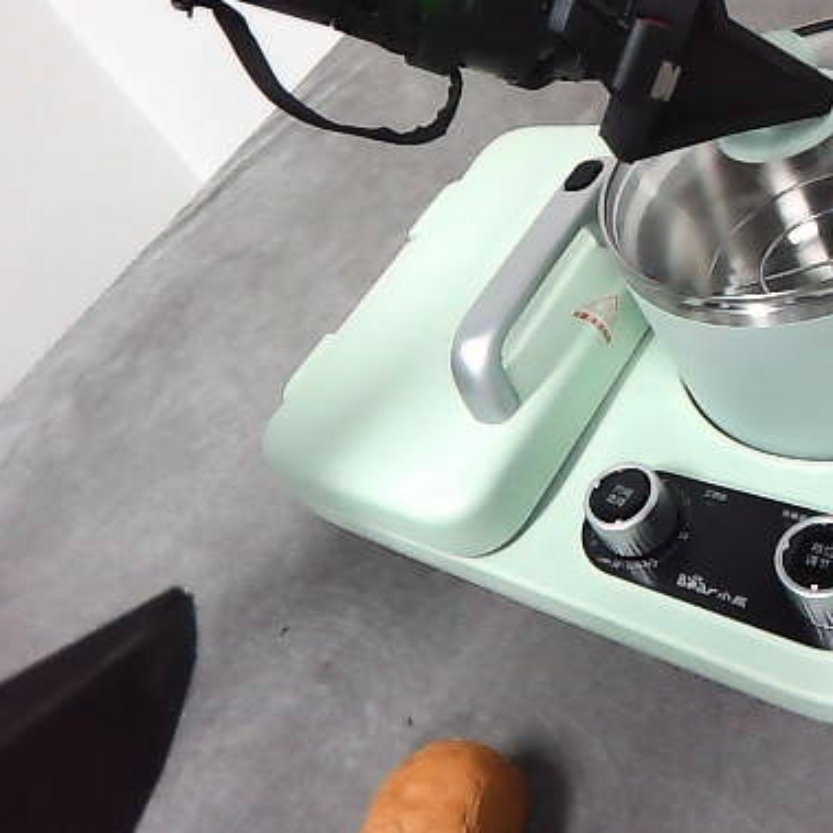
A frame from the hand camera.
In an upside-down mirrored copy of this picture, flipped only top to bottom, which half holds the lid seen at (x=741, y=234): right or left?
Right

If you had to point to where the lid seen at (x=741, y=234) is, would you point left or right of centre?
Right

